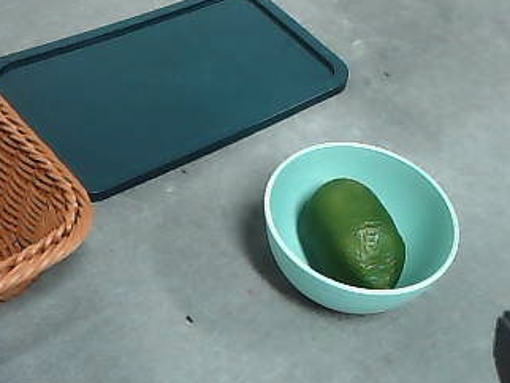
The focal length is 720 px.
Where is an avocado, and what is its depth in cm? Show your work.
Location: (350, 238)
Opposite edges: (302, 209), (404, 260)
Size in pixels = √((404 − 302)² + (260 − 209)²) = 114 px
Real size ≈ 7.2 cm
Distance from the camera = focal length × real size / size in pixels = 720 × 7.2 / 114 = 45.5 cm
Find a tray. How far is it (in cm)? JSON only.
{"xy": [138, 95], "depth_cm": 56.1}
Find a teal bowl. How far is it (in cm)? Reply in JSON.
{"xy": [414, 198], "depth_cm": 47.1}
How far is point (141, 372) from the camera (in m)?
0.409
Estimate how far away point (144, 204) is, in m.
0.493
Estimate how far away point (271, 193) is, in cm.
45.0
